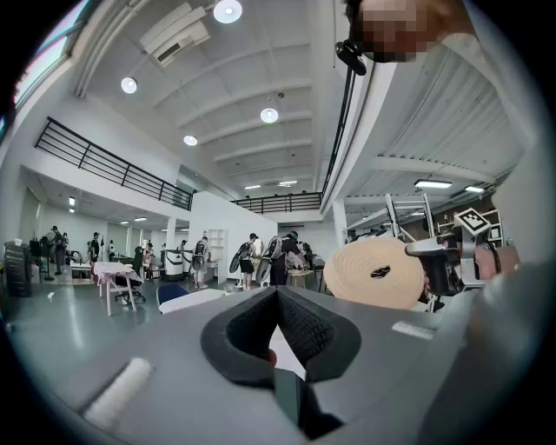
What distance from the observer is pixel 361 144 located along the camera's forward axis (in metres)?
1.33

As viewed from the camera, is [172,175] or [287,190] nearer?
[172,175]

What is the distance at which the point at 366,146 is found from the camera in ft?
4.27

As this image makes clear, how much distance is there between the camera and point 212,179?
6.56 metres

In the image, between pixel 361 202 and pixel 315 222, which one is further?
pixel 315 222

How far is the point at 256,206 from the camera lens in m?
6.30

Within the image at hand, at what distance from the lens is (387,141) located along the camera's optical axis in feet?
4.69

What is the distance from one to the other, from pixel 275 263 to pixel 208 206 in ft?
13.17

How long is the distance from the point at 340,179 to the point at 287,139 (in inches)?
175.97

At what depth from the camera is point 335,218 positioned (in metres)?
3.16

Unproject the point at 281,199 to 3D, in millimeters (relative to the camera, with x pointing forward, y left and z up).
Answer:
(6141, -216, 1009)

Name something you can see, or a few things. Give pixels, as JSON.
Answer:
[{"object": "lid", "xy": [376, 272]}]

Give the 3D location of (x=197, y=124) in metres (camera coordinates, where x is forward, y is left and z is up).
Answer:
(4.186, 3.292, 3.974)

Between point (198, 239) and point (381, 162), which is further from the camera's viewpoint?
point (198, 239)

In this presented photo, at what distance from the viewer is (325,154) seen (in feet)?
17.26

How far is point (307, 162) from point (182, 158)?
6357 millimetres

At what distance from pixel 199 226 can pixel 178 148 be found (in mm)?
3489

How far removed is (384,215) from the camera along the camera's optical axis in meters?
1.44
